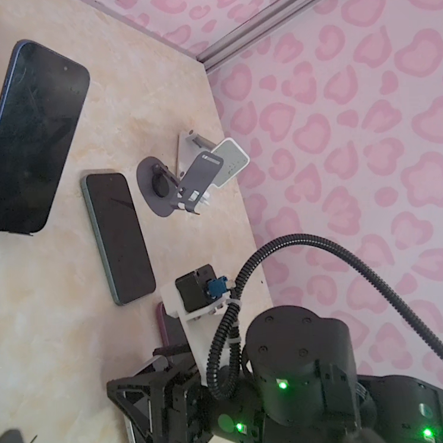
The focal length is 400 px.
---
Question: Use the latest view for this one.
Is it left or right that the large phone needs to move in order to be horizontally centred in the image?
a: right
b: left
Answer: a

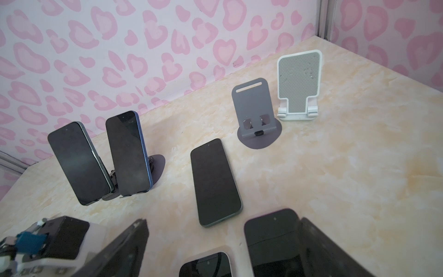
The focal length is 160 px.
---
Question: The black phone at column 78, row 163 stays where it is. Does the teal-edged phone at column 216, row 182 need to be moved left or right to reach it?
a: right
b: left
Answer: b

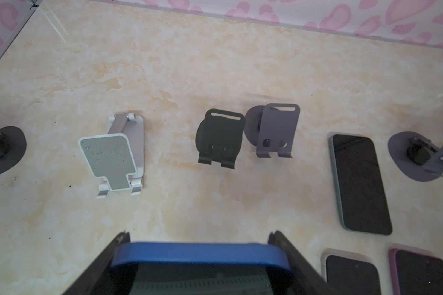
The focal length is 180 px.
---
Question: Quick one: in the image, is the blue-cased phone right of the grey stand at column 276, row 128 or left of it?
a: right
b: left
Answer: a

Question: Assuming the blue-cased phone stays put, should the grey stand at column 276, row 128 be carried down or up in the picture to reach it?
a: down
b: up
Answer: a

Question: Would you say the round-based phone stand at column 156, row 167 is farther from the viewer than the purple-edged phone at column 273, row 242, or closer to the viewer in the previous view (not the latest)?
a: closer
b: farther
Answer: b

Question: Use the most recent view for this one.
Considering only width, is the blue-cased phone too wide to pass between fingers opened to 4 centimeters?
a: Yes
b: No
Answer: a

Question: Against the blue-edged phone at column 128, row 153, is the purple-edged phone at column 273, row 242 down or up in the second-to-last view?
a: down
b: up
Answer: a

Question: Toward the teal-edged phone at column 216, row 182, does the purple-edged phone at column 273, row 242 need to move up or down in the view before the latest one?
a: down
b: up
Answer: b

